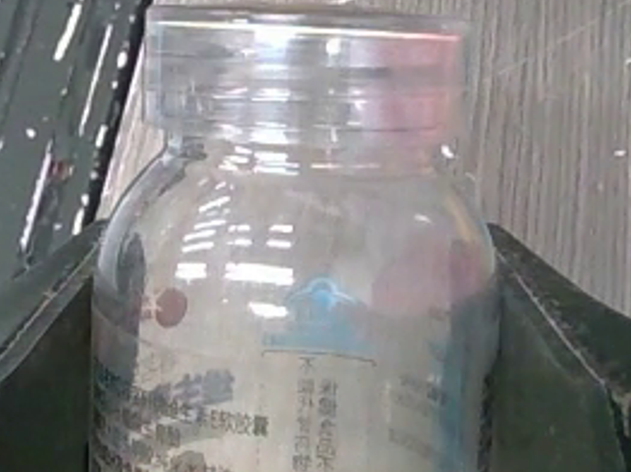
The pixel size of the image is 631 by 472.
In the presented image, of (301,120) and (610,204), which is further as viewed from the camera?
(610,204)

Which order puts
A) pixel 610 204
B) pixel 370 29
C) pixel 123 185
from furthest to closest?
pixel 123 185
pixel 610 204
pixel 370 29

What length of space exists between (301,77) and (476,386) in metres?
0.042

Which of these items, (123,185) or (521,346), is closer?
(521,346)

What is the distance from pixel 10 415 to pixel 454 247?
1.91 inches

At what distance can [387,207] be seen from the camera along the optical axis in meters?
0.099

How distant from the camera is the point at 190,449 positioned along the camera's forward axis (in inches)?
3.96

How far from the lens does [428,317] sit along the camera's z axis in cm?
10.1

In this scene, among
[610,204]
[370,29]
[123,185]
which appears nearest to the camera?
[370,29]

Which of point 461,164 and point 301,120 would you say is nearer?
point 301,120

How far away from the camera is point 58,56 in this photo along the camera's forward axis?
34.4cm

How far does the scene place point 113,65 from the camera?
34.1cm

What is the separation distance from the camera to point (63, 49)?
345 mm

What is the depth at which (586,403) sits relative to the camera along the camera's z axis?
0.269 ft

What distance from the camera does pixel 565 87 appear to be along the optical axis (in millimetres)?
318

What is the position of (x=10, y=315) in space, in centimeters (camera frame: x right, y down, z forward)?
(-3.3, 0.8, 10.4)

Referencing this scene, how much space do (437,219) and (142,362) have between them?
0.035m

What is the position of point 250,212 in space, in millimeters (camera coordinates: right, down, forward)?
(-7, -3, 99)

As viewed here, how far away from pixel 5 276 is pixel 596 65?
214 mm

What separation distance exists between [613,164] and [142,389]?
0.239 meters

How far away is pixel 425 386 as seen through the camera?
0.102m

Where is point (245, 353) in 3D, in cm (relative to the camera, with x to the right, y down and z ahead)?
(-0.7, 1.2, 9.8)

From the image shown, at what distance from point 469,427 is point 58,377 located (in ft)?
0.153
